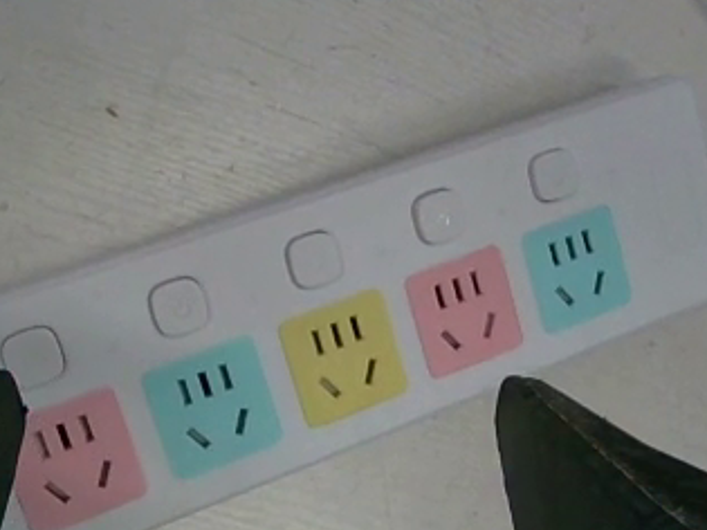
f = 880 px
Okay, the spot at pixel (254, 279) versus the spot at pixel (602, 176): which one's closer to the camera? the spot at pixel (254, 279)
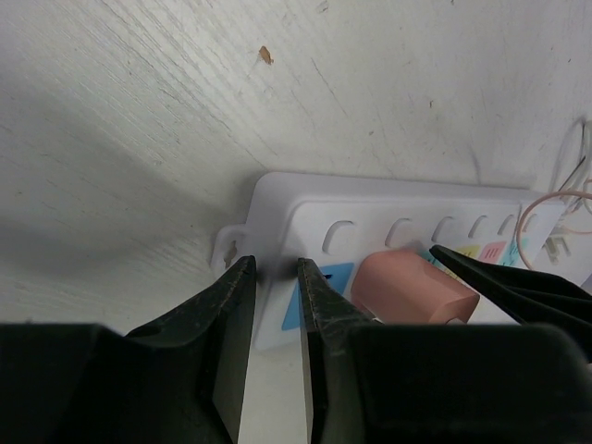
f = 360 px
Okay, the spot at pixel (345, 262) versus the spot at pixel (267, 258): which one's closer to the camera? the spot at pixel (267, 258)
